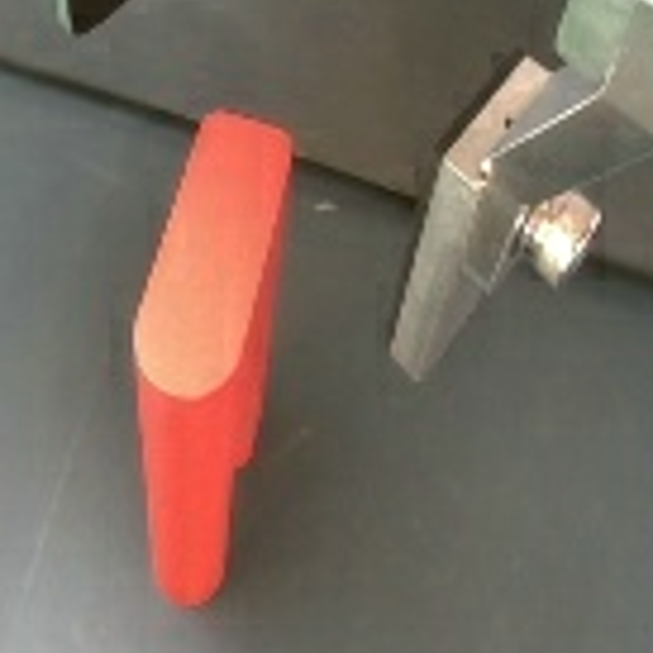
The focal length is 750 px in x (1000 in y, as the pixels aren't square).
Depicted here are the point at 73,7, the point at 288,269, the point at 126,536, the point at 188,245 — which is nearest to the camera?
the point at 73,7

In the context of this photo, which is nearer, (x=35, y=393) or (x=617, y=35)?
(x=617, y=35)

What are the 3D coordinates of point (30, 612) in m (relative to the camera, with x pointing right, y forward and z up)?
(-0.092, 0.224, -0.068)

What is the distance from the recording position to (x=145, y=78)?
30.8 centimetres

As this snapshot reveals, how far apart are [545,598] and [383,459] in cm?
6.0

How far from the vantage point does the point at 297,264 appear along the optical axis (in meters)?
0.297

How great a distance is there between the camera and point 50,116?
312 millimetres

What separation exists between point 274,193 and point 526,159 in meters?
0.081

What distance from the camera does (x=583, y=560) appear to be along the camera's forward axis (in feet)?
0.860

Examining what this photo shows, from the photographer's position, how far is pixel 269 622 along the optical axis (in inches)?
9.30

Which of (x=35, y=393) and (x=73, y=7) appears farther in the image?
(x=35, y=393)

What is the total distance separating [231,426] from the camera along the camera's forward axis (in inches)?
6.80

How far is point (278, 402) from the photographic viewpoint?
10.61 inches

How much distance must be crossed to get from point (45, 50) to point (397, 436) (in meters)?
0.194

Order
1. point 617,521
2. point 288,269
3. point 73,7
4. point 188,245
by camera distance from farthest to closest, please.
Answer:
point 288,269, point 617,521, point 188,245, point 73,7

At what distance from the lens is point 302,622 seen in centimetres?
23.8

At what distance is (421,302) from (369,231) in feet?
0.595

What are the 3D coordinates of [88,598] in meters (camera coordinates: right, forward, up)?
(-0.075, 0.229, -0.065)

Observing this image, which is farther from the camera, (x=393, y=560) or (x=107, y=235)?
(x=107, y=235)

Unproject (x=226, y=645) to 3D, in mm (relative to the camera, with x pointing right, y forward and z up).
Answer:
(-31, 231, -74)

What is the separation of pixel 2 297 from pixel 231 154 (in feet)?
0.447

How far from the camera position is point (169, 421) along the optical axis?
0.521 feet

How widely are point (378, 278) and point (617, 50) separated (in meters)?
0.205
